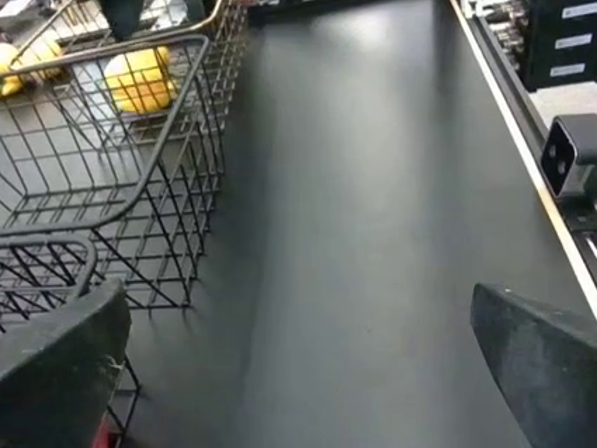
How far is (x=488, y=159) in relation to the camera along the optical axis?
1.293 feet

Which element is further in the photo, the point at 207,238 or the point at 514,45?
the point at 514,45

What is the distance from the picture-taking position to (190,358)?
30.6 centimetres

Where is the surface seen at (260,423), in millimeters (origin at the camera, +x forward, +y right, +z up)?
(270, -23, -119)

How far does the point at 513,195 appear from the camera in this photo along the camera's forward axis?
0.36 m

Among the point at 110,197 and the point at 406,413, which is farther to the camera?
the point at 110,197

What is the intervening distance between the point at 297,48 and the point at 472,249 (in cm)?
38.7

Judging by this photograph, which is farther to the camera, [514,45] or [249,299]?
[514,45]

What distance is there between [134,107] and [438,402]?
18.20 inches

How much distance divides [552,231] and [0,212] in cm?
52.0

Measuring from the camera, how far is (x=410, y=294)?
31.6 cm

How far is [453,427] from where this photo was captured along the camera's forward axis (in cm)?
25.4

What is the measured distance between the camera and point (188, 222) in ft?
1.32

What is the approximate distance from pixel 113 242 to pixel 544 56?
67.1 cm

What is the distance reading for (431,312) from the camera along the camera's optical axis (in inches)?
11.98

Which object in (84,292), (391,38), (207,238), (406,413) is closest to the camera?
(84,292)

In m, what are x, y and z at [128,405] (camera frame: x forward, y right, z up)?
(0.289, -0.112, -0.119)

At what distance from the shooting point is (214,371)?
298 millimetres

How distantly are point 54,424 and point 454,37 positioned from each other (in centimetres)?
58.3

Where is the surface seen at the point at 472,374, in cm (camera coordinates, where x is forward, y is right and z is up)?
(27.3, 10.1, -8.8)

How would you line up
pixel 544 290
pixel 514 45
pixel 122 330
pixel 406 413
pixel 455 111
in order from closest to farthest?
pixel 122 330, pixel 406 413, pixel 544 290, pixel 455 111, pixel 514 45

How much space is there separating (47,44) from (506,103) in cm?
70.0

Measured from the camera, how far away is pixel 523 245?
33.0 cm
